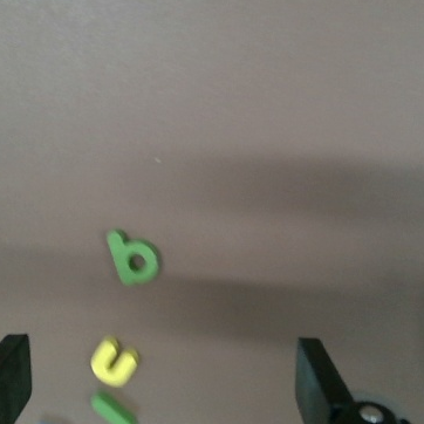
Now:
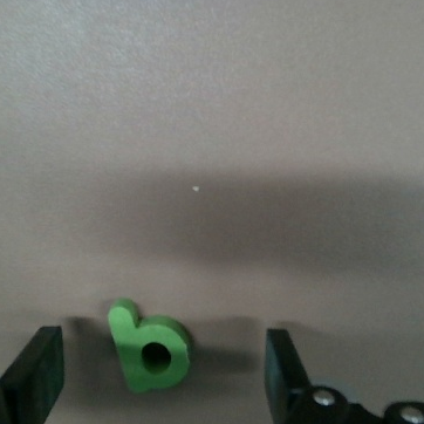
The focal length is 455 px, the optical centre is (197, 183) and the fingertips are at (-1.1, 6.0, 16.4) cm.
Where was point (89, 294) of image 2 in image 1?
[96, 226]
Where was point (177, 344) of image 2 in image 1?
[150, 255]
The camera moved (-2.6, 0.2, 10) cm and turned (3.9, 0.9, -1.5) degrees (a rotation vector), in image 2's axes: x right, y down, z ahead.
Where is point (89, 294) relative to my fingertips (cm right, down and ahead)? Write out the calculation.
Same point in image 1: (96, 226)
Lens distortion: small
With the camera's turn undone = (96, 226) rotated by (-3.9, -0.9, 1.5) degrees = (86, 255)
Disparity in y = 255 − 294 = -39 px
Pixels from centre = 255 − 183 = 72 px
Depth = (focal length × move down − pixels from centre × move ahead) ÷ disparity = (455 × 0.2 − 72 × 10) ÷ (-39) = (91 − 720) ÷ (-39) = -629 ÷ (-39) = 16.1 cm
Right of the camera = (x − centre x) × depth ÷ focal length = (89 − 197) × 16.1 ÷ 455 = -3.8 cm
Down from the camera = (y − centre y) × depth ÷ focal length = (294 − 183) × 16.1 ÷ 455 = 3.9 cm
Offset = (right, down, depth) − fingertips = (-3.8, 3.9, 16.1) − (-1.1, 6.0, 16.4) = (-2.7, -2.1, -0.3) cm
If I closed now, would that point be between the fingertips? no
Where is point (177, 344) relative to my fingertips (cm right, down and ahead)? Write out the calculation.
Same point in image 1: (150, 255)
Lens distortion: small
With the camera's turn undone = (150, 255) rotated by (-3.9, -0.9, 1.5) degrees = (140, 286)
Disparity in y = 286 − 344 = -58 px
Pixels from centre = 286 − 183 = 103 px
Depth = (focal length × move down − pixels from centre × move ahead) ÷ disparity = (455 × 0.2 − 103 × 10) ÷ (-58) = (91 − 1030) ÷ (-58) = -939 ÷ (-58) = 16.2 cm
Right of the camera = (x − centre x) × depth ÷ focal length = (177 − 197) × 16.2 ÷ 455 = -0.7 cm
Down from the camera = (y − centre y) × depth ÷ focal length = (344 − 183) × 16.2 ÷ 455 = 5.7 cm
Offset = (right, down, depth) − fingertips = (-0.7, 5.7, 16.2) − (-1.1, 6.0, 16.4) = (0.4, -0.3, -0.2) cm
If I closed now, would that point be between the fingertips? yes
